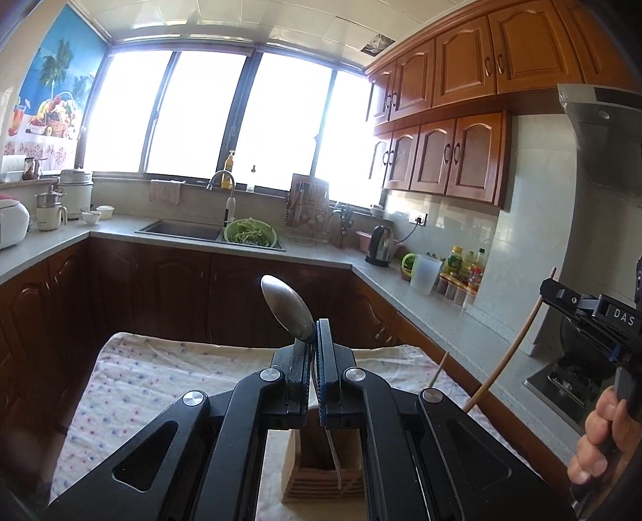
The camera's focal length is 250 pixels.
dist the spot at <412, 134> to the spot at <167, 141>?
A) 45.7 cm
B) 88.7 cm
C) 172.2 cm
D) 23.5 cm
C
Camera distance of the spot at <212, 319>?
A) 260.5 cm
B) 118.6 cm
B
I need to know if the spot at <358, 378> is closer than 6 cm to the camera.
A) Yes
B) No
B
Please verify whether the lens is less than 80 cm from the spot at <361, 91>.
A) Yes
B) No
B
